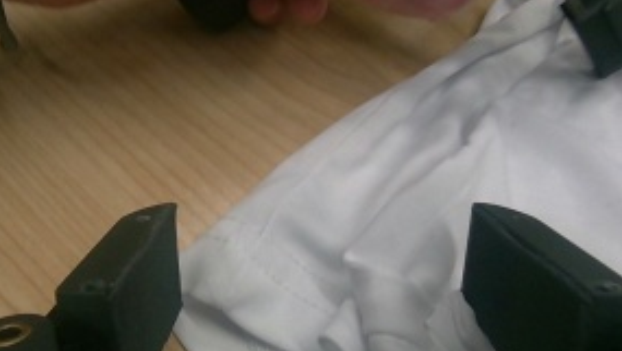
1. How far into the scene is the spot at x=134, y=105, counting from the camera?
14.5 cm
2. What's the depth of the spot at x=300, y=31 in this frame?
17.3 cm
3. 9 cm — is the spot at x=496, y=147 closer than that to the camera? Reply YES or NO.
NO
4. Tell me how far into the scene the spot at x=247, y=144 sits, measured from the camera.
13.9 cm
5. Let me know the depth of the spot at x=516, y=14.
17.3 cm
